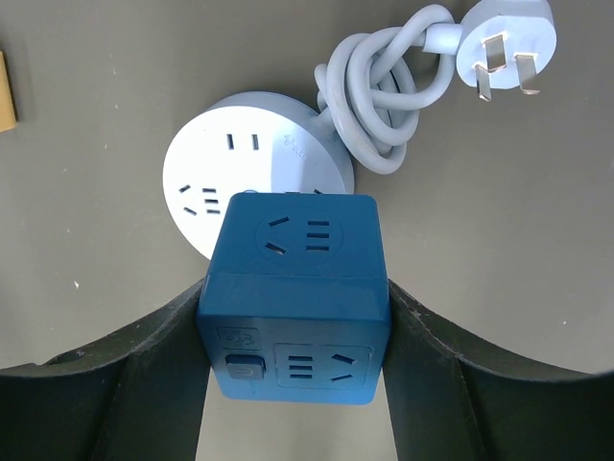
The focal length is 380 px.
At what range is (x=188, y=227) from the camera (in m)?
0.213

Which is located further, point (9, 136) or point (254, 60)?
point (9, 136)

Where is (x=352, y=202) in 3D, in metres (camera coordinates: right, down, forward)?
(0.017, -0.012, 0.141)

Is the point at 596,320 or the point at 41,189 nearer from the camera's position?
the point at 596,320

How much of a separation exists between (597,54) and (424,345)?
0.537 feet

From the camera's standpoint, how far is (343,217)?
0.135 metres

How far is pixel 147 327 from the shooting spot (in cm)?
9.3

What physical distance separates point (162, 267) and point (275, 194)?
0.528 ft

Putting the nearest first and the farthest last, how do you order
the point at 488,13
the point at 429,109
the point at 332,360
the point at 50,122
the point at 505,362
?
the point at 505,362, the point at 332,360, the point at 488,13, the point at 429,109, the point at 50,122

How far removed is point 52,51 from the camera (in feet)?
0.668

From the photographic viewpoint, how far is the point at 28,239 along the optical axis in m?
0.280

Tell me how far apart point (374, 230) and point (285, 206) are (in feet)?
0.111

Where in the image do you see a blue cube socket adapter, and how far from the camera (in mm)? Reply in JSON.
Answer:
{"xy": [293, 288], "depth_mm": 113}

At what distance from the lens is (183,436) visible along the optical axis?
10.1 cm

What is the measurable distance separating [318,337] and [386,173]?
0.096 meters

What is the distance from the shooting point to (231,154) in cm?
18.3

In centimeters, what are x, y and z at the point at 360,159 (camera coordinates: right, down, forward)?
(2.4, -3.3, 17.0)

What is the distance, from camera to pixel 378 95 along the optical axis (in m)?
0.166
